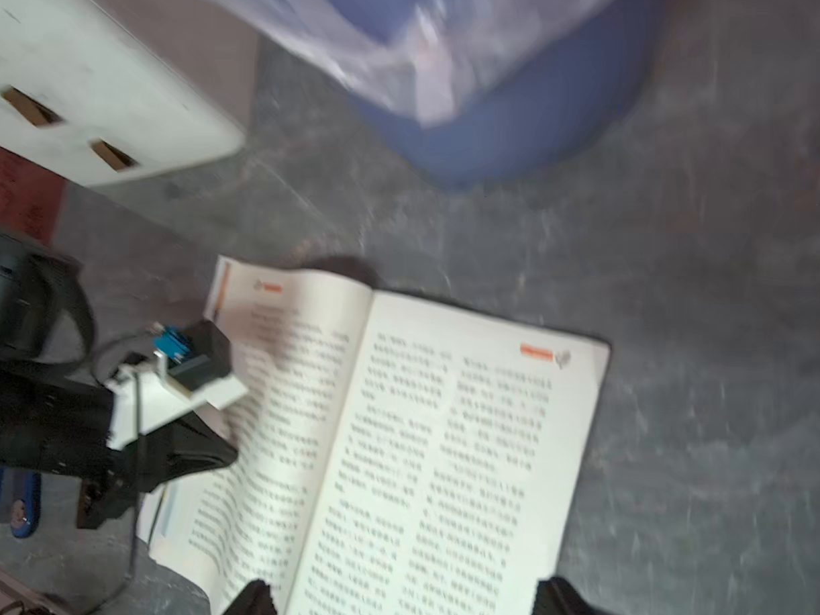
The separation between the fingertips and the illustrated paper book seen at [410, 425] measures 0.23 m.
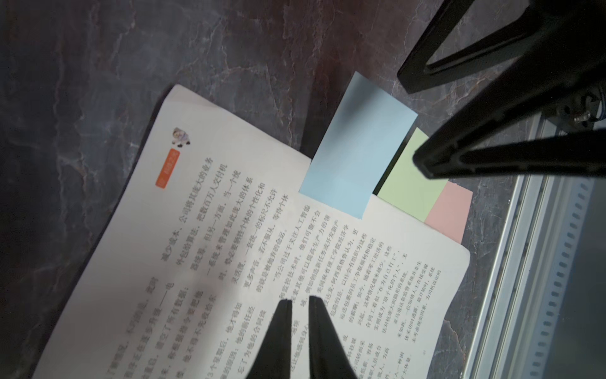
The separation between the fingertips and the orange sticky note seen at [447, 217] measures 0.16 m.
